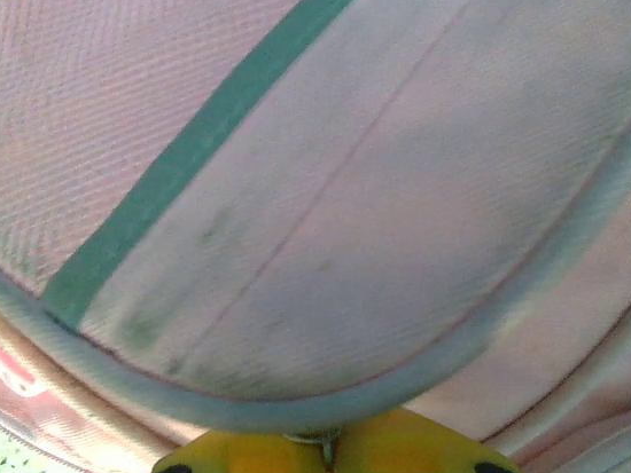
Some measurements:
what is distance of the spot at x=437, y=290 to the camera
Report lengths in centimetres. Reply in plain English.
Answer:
In camera coordinates, the spot at x=437, y=290 has a depth of 7.1 cm.
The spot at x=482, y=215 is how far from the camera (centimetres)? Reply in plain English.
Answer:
The spot at x=482, y=215 appears at a camera distance of 7.2 cm.
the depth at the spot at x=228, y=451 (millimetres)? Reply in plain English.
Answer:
In this image, the depth of the spot at x=228, y=451 is roughly 68 mm.
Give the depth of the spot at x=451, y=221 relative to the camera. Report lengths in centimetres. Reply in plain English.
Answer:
Along the camera's viewing axis, the spot at x=451, y=221 is 7.2 cm out.
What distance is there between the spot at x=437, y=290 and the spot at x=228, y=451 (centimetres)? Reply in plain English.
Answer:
A straight line from the spot at x=437, y=290 to the spot at x=228, y=451 would be 4.1 cm long.
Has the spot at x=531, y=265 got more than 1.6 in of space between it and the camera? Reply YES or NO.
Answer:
YES
